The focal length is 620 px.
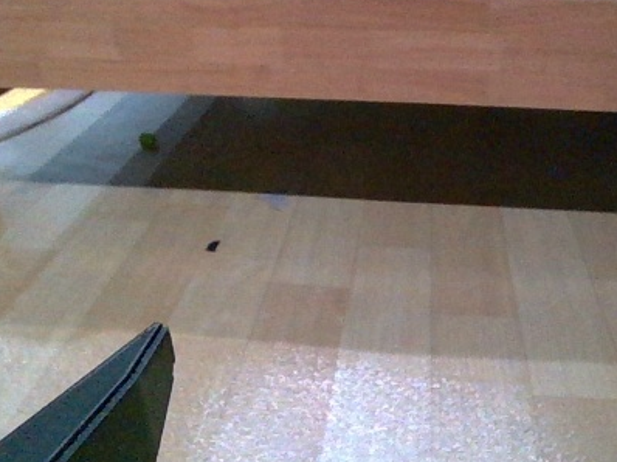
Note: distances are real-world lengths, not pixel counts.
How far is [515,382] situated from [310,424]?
0.269 m

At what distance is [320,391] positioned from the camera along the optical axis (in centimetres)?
79.9

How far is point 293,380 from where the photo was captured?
81.8 centimetres

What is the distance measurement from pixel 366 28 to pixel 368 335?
450mm

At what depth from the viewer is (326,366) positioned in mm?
835

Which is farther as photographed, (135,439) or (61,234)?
(61,234)

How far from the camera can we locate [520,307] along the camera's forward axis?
2.951 ft

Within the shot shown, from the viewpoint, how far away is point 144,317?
94.4 centimetres

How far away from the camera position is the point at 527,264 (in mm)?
981

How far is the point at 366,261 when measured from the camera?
101.6 cm

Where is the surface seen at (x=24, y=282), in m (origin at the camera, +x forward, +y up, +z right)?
(1.045, -0.083, -0.456)

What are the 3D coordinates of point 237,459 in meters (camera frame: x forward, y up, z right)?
(0.715, -0.258, -0.078)

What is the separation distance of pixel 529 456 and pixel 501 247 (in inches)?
16.21

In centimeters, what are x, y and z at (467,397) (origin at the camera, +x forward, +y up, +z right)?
(77.3, -21.1, 20.2)

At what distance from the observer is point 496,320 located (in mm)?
883

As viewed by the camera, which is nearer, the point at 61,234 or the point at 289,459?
the point at 289,459

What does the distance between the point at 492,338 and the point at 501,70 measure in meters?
0.402

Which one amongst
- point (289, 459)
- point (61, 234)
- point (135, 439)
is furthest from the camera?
point (61, 234)

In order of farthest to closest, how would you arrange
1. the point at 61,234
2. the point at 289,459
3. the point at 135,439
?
the point at 61,234 → the point at 289,459 → the point at 135,439

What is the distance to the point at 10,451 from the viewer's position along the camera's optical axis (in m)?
0.077

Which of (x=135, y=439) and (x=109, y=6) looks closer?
(x=135, y=439)

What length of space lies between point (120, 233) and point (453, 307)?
0.602 m

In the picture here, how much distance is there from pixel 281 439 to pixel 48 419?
2.269 feet
